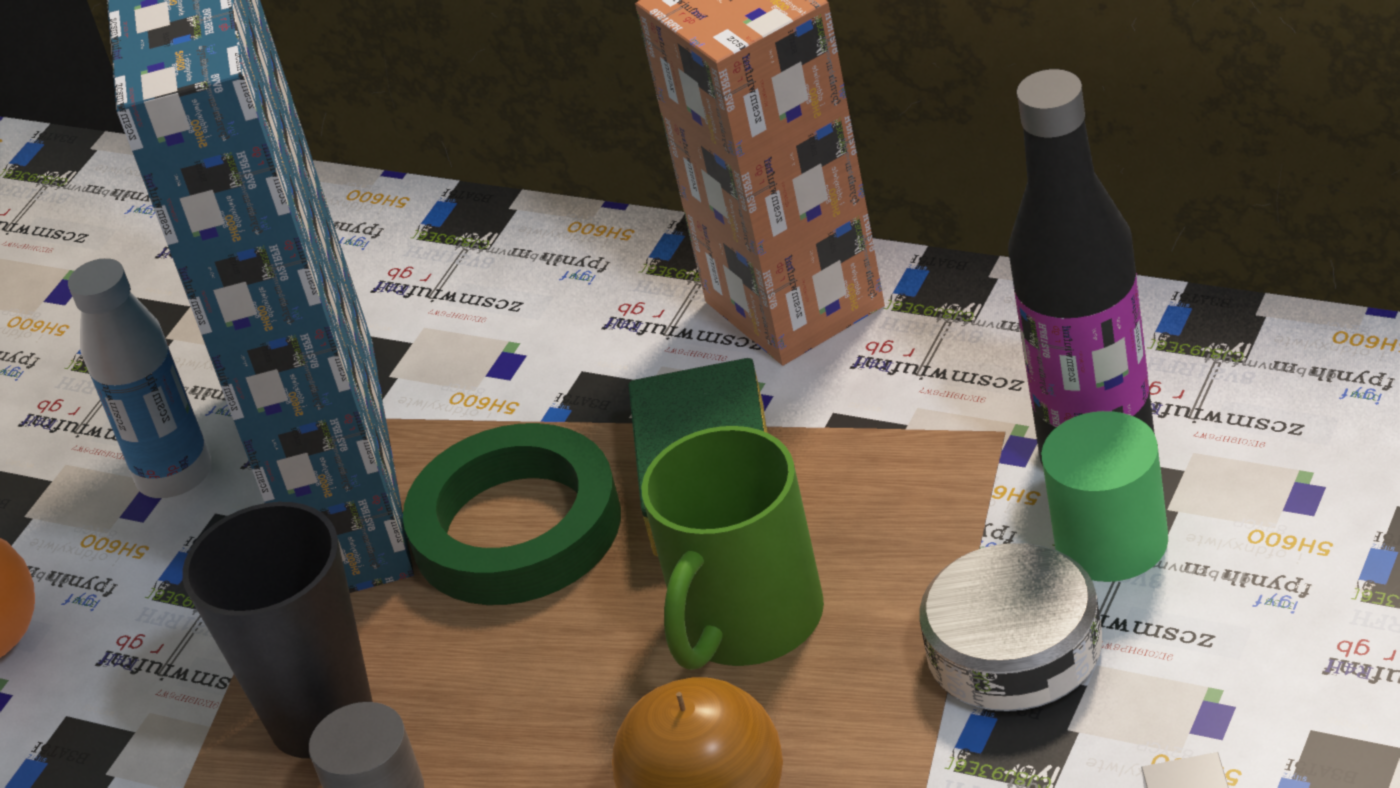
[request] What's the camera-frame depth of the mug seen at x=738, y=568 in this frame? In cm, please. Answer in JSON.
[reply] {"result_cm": 150}
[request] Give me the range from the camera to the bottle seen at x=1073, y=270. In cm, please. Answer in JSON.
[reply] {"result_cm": 150}
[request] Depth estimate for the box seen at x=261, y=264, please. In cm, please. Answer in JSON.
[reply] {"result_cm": 149}
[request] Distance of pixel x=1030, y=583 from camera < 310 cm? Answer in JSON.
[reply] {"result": true}
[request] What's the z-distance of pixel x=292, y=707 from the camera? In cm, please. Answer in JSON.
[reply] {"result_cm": 152}
